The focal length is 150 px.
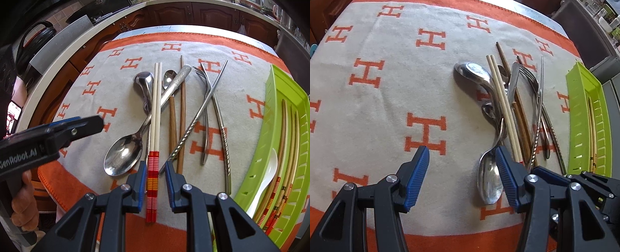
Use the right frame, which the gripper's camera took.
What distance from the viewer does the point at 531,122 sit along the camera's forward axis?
219 mm

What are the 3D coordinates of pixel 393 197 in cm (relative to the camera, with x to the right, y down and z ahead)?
(-3.8, 4.0, 7.0)

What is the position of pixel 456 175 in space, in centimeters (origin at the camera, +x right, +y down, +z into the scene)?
(-0.9, 5.6, 16.7)

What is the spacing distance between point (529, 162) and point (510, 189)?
0.415ft

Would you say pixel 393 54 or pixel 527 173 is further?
pixel 393 54

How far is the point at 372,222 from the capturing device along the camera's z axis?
0.123m

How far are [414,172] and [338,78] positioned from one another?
17.7cm

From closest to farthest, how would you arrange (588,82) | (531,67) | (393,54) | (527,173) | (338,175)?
(527,173)
(338,175)
(393,54)
(531,67)
(588,82)

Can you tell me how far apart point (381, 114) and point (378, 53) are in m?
0.095

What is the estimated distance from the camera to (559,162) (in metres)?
0.215

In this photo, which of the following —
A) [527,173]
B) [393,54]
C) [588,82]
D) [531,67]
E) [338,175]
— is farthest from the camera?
[588,82]

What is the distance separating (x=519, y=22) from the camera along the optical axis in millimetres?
303

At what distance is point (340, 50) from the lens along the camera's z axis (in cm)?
15.8

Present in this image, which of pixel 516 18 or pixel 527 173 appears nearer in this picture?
pixel 527 173

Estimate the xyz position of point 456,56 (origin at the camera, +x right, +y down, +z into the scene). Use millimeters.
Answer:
(-12, -102, 213)

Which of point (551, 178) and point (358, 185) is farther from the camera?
point (551, 178)

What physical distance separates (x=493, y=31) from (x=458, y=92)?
169mm

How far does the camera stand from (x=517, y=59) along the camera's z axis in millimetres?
251

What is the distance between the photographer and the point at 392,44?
187mm

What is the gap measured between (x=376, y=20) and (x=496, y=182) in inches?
12.20

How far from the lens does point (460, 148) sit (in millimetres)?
177

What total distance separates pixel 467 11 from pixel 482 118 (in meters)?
0.237

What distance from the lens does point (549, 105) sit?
0.793ft
